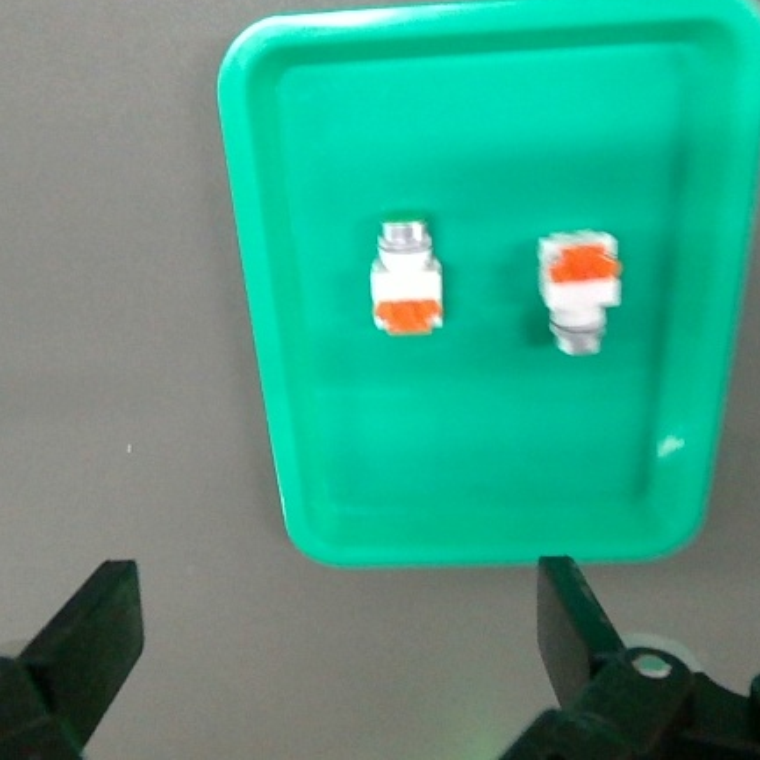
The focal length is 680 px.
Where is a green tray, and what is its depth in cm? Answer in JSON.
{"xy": [513, 120], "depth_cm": 35.4}
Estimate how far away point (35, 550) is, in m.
0.494
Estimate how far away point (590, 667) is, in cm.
11.4
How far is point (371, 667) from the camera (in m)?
0.530
